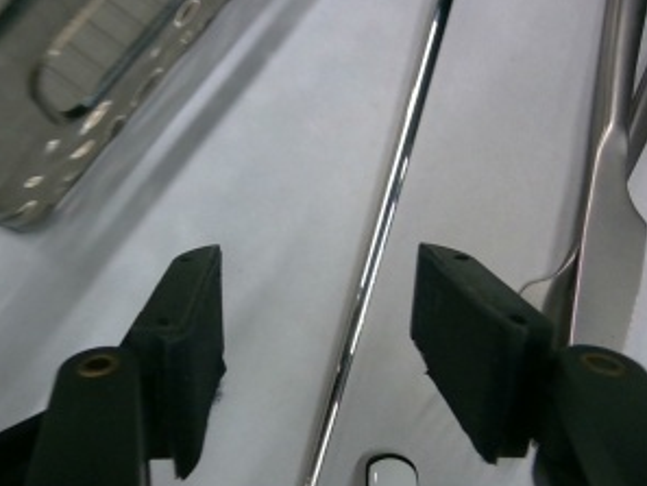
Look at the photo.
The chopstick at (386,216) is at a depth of 17 centimeters.
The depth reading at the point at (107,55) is 11 centimeters.
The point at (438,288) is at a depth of 9 centimeters.
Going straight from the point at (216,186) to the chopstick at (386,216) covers 6 centimeters.
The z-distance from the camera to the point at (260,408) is 15 centimeters.
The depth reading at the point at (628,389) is 6 centimeters.
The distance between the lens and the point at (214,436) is 15 centimeters.
